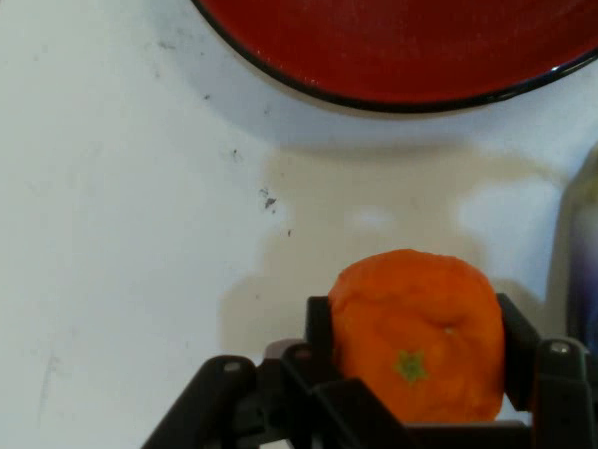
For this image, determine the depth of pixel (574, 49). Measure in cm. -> The camera is 22.8 cm from pixel (574, 49).
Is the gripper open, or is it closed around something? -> Closed around a fruit
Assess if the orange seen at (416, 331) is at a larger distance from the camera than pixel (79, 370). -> No
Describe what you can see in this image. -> A black gripper holds a small orange citrus fruit with a green star-shaped stem end over a white surface that has some dark specks and scuffs. Part of a shiny red dish with a black rim is at the top. At the right edge there is a partly visible object with a pale rim and a dark blue area.
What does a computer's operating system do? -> It manages the computer's hardware and lets other programs run on it.
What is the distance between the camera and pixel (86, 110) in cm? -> About 32.0 cm.
